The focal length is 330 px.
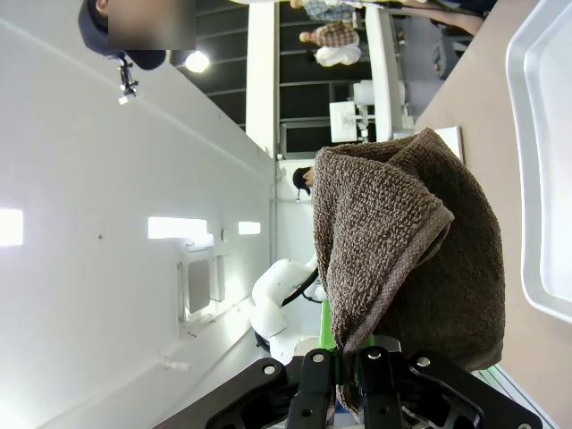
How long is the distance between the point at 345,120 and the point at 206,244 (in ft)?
10.323

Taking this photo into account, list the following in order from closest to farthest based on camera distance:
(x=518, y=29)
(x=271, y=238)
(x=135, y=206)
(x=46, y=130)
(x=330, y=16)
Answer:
1. (x=518, y=29)
2. (x=46, y=130)
3. (x=135, y=206)
4. (x=330, y=16)
5. (x=271, y=238)

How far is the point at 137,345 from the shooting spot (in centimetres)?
219.6

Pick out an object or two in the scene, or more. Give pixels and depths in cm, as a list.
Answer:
- towel (402, 259): 10.5 cm

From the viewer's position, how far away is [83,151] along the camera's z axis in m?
1.758

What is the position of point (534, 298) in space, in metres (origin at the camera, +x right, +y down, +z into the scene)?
(0.315, 0.091, 0.310)

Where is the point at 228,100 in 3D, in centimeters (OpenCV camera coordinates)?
(-109.6, -258.1, 642.0)

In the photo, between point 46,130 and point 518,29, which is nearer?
point 518,29

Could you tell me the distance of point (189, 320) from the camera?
9.663 feet

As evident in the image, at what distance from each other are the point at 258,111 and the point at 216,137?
280.0 cm

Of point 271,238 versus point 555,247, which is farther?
point 271,238

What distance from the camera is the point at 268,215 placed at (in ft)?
19.907

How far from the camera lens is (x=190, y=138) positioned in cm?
317.0

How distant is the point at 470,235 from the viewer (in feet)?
0.420

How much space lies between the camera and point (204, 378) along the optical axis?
3.164m

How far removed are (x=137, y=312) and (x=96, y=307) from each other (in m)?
0.462

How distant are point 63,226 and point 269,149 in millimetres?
5013

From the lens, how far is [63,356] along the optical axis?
1484mm
